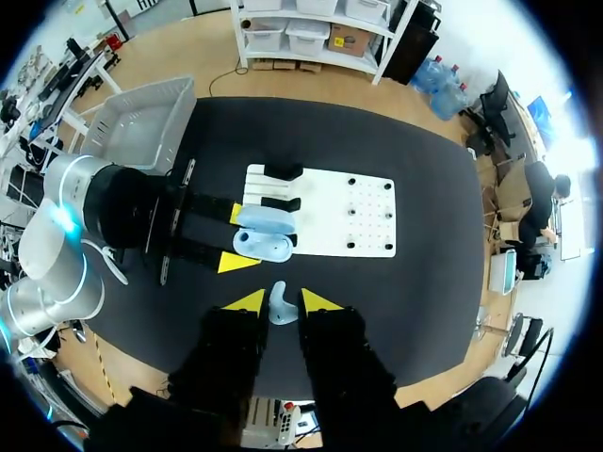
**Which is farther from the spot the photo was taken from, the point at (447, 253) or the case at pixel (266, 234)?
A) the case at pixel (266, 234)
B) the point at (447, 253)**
B

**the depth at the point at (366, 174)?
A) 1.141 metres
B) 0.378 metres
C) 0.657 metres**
B

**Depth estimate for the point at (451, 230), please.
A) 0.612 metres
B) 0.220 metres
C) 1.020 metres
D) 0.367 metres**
D

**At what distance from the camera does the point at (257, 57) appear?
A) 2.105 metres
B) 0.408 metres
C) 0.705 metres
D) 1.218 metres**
D

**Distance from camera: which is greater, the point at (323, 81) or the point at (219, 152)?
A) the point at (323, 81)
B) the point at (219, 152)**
A

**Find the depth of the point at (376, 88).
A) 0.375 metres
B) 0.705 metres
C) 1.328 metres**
C

